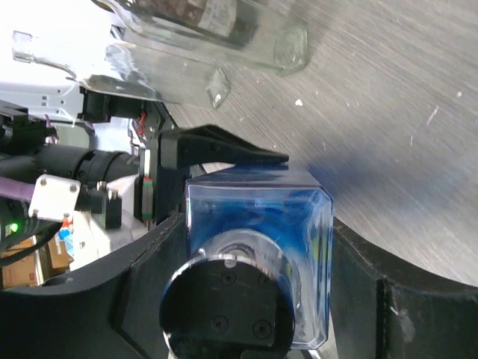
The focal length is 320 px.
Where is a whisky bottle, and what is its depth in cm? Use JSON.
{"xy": [116, 67], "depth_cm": 39.7}
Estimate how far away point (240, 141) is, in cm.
28.5
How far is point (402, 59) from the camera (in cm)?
29.4
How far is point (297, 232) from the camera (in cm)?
12.6
